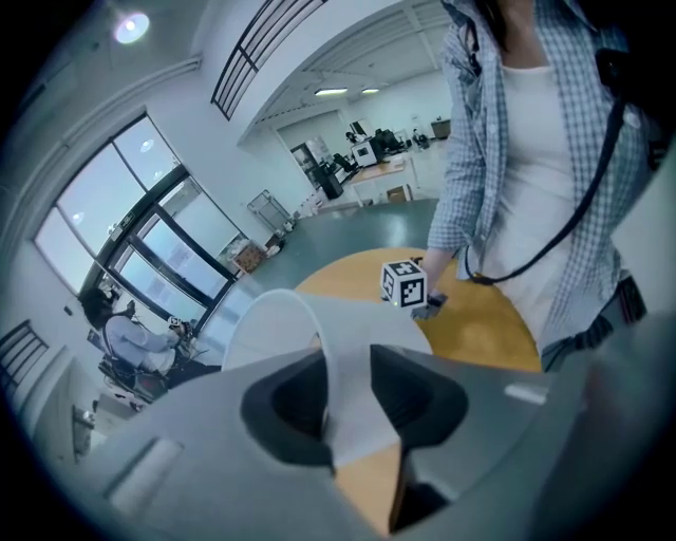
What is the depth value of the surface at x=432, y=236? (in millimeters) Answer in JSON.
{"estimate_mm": 290}

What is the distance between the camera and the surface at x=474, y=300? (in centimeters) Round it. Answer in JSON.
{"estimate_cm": 36}

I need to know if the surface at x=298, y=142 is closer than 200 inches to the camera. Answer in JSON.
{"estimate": true}

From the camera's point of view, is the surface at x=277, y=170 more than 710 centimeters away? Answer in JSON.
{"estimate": false}

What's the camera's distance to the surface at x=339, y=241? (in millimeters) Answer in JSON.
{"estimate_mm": 2266}

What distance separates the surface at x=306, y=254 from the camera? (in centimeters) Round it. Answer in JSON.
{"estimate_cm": 246}

